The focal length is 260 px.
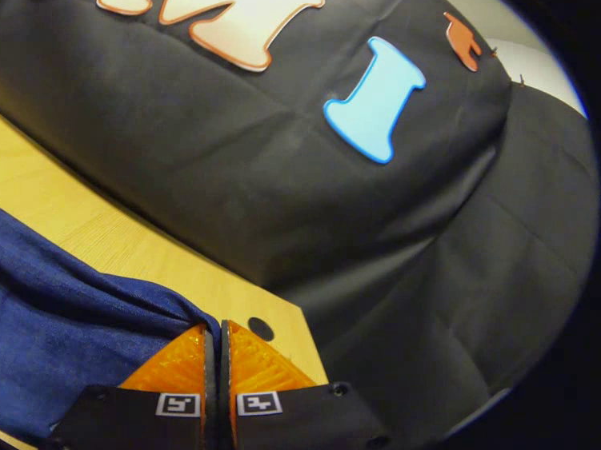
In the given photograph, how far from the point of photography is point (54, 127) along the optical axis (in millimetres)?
238

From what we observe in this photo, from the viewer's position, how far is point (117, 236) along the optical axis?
0.294 m

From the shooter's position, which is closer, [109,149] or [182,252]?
[109,149]

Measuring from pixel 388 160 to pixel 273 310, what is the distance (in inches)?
15.35

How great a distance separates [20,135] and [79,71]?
201mm

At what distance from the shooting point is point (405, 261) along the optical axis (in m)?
0.675

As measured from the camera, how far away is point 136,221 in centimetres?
35.9

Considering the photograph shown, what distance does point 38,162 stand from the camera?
0.236m

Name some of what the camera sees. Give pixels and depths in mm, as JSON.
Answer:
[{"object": "tabletop", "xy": [42, 193], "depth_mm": 213}]

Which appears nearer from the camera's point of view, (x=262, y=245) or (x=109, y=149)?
(x=109, y=149)

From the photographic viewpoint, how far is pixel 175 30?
237 millimetres

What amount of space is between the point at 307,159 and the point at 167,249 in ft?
0.927

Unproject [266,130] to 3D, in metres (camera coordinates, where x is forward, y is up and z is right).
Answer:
(0.358, 0.160, -0.045)

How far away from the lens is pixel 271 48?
0.299m

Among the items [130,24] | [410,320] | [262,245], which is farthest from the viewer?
[410,320]

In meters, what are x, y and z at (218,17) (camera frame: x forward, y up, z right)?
(0.247, 0.353, -0.086)

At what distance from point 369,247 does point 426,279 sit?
25.7 centimetres

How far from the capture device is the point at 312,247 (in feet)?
1.690
